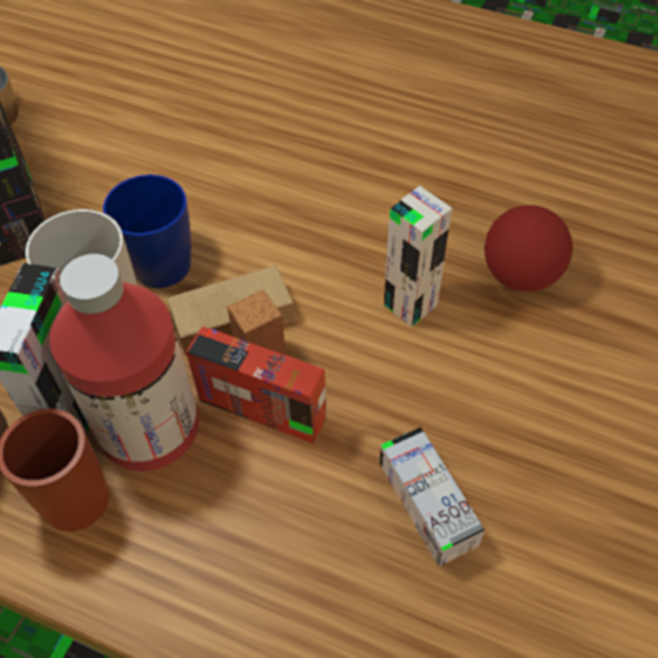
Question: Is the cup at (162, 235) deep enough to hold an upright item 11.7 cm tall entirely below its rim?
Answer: no

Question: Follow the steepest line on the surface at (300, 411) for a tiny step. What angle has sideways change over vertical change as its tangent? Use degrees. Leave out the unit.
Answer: 0

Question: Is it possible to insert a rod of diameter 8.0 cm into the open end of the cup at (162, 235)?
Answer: no

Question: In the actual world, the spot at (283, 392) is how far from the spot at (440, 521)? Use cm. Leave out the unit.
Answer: 12.5

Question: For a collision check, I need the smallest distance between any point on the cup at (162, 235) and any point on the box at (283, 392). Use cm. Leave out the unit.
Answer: 8.4

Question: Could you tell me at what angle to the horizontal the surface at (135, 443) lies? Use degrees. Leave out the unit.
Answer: 90

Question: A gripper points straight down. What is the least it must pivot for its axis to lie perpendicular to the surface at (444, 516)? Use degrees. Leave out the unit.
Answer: 0

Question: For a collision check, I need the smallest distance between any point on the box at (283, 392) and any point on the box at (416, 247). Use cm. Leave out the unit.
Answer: 9.8

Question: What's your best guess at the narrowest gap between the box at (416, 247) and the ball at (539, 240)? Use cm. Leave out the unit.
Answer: 4.1

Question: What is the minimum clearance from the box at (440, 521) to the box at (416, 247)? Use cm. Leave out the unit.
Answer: 9.8

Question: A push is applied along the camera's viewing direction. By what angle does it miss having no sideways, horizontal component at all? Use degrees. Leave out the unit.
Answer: 35

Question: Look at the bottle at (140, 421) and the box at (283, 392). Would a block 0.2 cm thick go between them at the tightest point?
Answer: yes

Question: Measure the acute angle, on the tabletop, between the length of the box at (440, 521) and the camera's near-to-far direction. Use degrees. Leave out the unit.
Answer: 25

